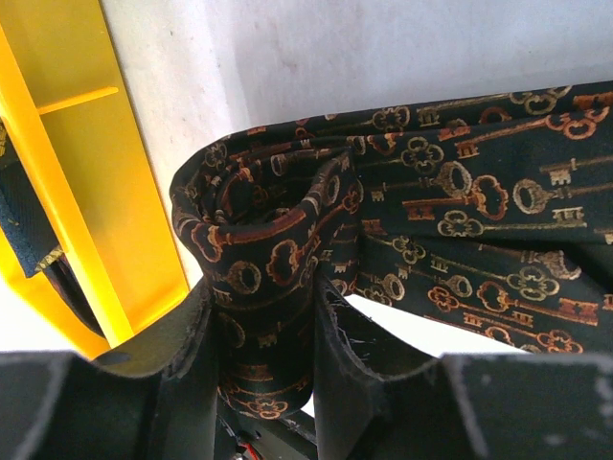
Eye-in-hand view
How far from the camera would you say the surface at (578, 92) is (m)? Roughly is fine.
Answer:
Close to 0.09 metres.
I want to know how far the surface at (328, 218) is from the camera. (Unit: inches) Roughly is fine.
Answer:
That's 5 inches.
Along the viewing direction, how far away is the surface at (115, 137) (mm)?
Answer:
199 millimetres or so.
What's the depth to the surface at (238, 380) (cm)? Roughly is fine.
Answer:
It's roughly 11 centimetres from the lens.
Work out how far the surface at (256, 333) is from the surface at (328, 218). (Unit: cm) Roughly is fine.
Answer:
Close to 4 centimetres.
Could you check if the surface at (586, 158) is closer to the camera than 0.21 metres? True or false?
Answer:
True.
